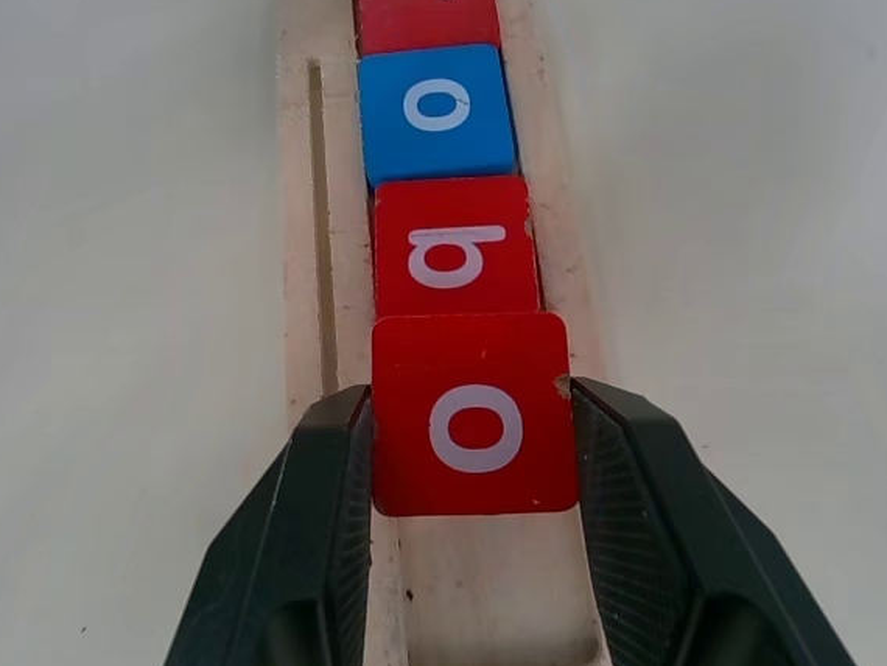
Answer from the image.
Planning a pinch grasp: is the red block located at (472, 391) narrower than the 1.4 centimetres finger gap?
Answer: no
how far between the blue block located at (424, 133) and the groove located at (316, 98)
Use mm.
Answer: approx. 29 millimetres
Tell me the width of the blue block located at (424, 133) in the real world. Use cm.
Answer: approx. 2.9 centimetres
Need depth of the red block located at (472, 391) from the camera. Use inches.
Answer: approx. 3.7 inches
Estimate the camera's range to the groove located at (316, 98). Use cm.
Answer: approx. 13.2 centimetres
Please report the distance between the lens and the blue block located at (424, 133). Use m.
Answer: approx. 0.119 metres
